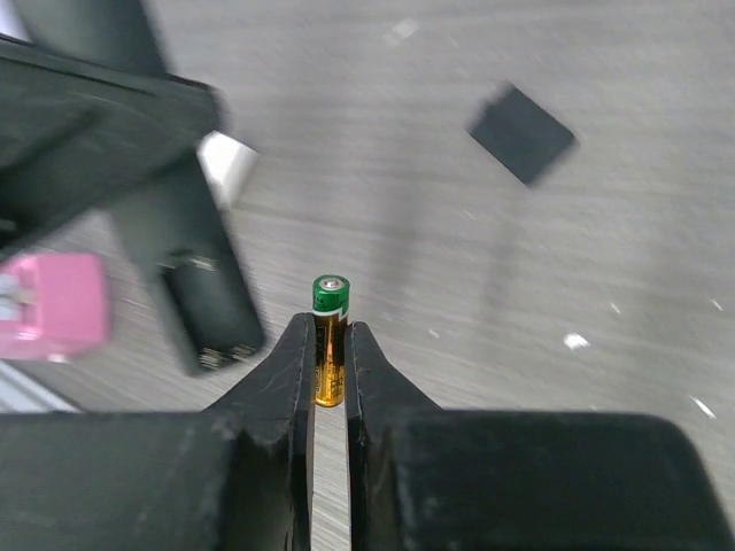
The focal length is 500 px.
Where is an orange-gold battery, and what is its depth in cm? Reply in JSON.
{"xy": [331, 286], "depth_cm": 14.0}
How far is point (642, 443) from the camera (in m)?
0.03
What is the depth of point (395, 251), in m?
0.34
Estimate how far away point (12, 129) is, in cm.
14.1
